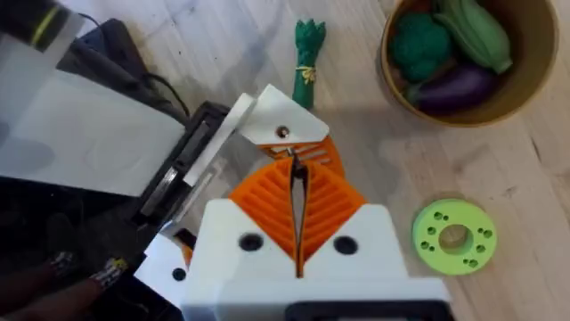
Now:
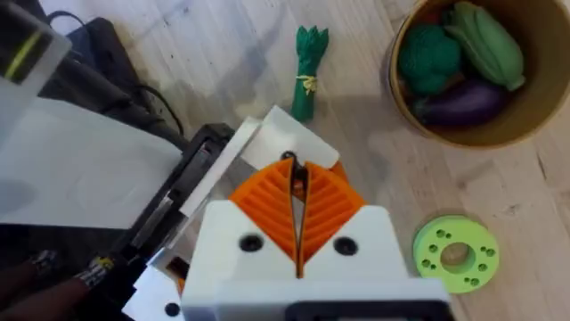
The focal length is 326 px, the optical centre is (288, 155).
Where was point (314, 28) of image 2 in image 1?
[311, 21]
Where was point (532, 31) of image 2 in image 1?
[516, 15]
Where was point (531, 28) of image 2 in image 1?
[515, 12]
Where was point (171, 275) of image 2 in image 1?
[178, 242]
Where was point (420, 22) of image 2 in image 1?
[411, 12]
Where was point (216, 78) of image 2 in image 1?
[221, 72]
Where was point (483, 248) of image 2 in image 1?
[480, 230]
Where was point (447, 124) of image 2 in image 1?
[440, 108]
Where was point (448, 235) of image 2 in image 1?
[445, 218]
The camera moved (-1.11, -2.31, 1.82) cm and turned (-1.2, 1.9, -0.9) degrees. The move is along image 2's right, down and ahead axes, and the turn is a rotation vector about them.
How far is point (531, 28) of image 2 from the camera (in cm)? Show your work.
Same point in image 1: (515, 12)
Lens distortion: small
Without the rotation = (515, 12) rotated by (1.2, -1.9, 0.9) degrees = (504, 11)
Parallax in x = 504 - 531 = -27 px
Pixels from centre = 504 - 288 = 216 px
Depth = (focal length * move right - pixels from centre * move ahead) / parallax = (326 * (-1.11) - 216 * 1.82) / (-27) = (-361.86 - 393.12) / (-27) = -754.98 / (-27) = 28.0 cm
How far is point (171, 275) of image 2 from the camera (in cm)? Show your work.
Same point in image 1: (178, 242)
Lens distortion: small
Without the rotation = (178, 242) rotated by (1.2, -1.9, 0.9) degrees = (165, 234)
Parallax in y = 234 - 275 = -41 px
Pixels from centre = 234 - 155 = 79 px
Depth = (focal length * move down - pixels from centre * move ahead) / parallax = (326 * (-2.31) - 79 * 1.82) / (-41) = (-753.06 - 143.78) / (-41) = -896.84 / (-41) = 21.9 cm
